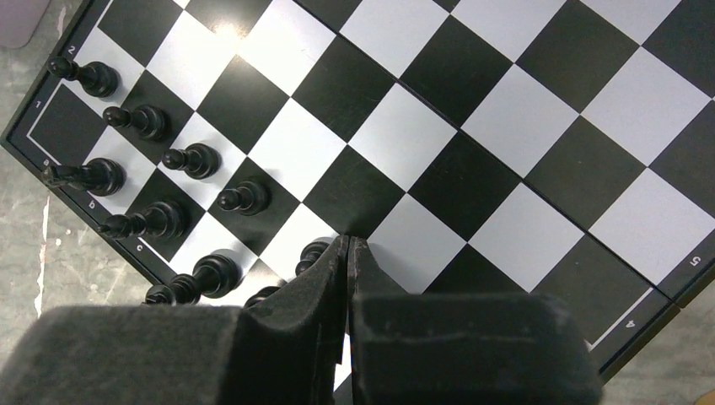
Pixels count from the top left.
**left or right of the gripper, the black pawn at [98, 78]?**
left

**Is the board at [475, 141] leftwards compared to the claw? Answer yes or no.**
no

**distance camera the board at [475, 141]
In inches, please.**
roughly 5.7 inches

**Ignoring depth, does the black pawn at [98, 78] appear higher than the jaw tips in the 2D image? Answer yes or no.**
yes

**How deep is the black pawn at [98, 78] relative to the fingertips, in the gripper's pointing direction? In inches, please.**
roughly 2.5 inches

